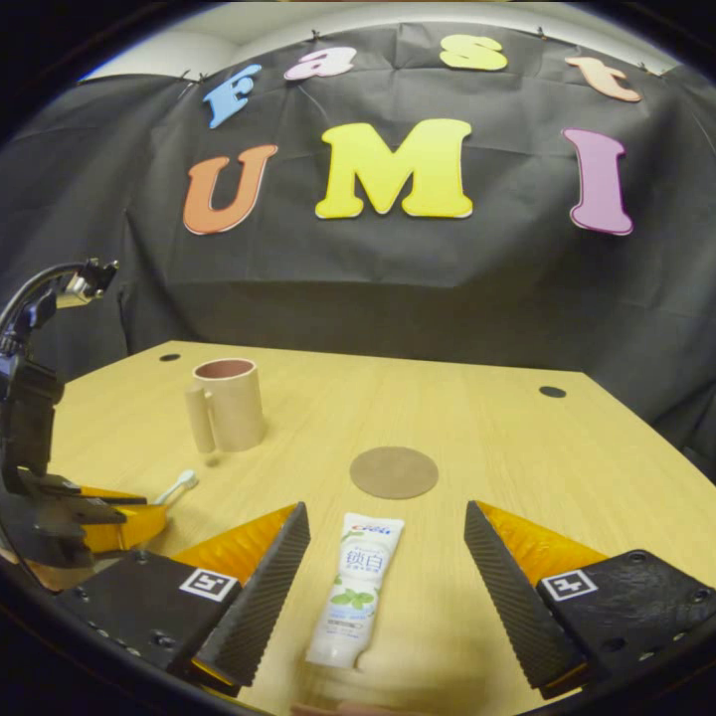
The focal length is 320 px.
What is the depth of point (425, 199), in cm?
57.5
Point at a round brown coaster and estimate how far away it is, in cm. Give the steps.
Location: (392, 470)
Endpoints: (350, 472), (438, 472)
Span in the image = 438 - 350 = 88 px
True span ≈ 8.8 cm
Distance = focal length * true span / span in the image = 320 * 8.8 / 88 = 32.0 cm
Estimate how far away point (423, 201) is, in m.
0.578
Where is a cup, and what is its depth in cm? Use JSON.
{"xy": [224, 394], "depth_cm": 28.1}
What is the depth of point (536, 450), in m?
0.345
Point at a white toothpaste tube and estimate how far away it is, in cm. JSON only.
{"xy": [370, 535], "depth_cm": 20.4}
